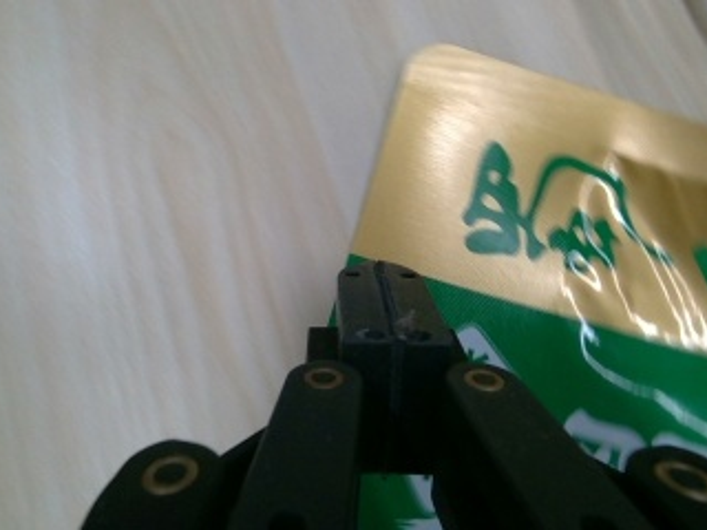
Input: So how far away from us is the bag near x=566, y=274 in this picture? Use centimeters. Round it. Number only.
Output: 12
Input: So how far away from us is pixel x=290, y=297 in this picture? Use centimeters. Round it. Number only.
Output: 12
Input: So how far away from us is pixel x=228, y=268 in this picture? Use centimeters. Round it. Number only.
Output: 12
Input: So how far away from us is pixel x=425, y=257 in this picture? Use centimeters. Round it. Number only.
Output: 11
